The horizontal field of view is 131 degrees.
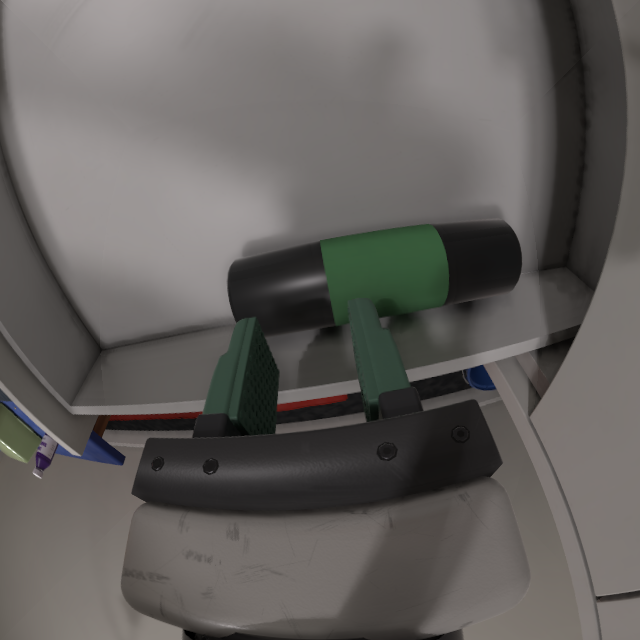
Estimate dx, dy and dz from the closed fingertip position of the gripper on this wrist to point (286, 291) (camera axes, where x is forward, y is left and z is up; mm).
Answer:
(22, 14, 25)

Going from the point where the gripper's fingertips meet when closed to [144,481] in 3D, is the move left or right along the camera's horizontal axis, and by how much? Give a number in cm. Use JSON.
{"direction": "left", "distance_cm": 4.3}

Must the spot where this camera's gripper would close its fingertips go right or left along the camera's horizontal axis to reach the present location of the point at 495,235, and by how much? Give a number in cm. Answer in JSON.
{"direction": "right", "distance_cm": 11.3}

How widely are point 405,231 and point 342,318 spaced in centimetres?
6.4

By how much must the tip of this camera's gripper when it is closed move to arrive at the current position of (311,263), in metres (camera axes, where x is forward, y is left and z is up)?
(0.022, 0.000, 0.040)

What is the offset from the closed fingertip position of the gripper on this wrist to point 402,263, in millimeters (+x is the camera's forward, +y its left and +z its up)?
(17, -50, 40)

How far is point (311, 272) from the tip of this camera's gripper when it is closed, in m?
0.041

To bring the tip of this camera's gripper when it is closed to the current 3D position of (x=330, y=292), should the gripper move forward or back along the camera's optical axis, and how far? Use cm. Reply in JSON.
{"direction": "forward", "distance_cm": 2.2}

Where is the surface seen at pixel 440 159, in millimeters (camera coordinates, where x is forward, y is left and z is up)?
(150, -78, 104)

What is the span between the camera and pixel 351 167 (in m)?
0.154

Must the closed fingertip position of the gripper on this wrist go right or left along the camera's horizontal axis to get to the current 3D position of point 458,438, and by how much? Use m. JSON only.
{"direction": "right", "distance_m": 0.036}

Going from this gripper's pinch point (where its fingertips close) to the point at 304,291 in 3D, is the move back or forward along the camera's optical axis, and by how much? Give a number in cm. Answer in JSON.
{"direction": "forward", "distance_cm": 2.2}

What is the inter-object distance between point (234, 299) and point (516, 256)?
175 mm

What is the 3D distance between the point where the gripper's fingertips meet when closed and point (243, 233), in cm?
9.4

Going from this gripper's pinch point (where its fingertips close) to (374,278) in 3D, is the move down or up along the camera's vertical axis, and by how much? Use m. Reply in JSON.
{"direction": "up", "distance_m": 0.032}

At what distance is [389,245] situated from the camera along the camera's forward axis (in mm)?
150

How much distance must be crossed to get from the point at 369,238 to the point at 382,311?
0.044 meters

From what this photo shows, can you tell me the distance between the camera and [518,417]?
16.3 centimetres

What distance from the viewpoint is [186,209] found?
0.162m

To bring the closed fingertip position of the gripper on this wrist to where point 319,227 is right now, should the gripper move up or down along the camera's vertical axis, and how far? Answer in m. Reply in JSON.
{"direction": "up", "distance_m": 0.070}
